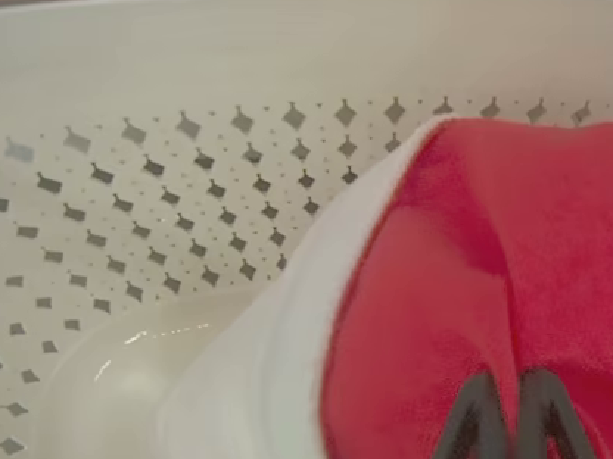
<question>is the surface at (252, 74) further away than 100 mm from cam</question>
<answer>Yes</answer>
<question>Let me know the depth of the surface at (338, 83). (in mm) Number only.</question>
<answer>203</answer>
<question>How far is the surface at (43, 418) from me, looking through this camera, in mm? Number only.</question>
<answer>287</answer>
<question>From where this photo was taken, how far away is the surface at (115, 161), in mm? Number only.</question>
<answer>235</answer>
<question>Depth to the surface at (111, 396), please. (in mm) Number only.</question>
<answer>293</answer>
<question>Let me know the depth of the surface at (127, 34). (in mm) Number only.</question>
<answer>192</answer>
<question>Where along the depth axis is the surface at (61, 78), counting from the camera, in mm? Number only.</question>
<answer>206</answer>
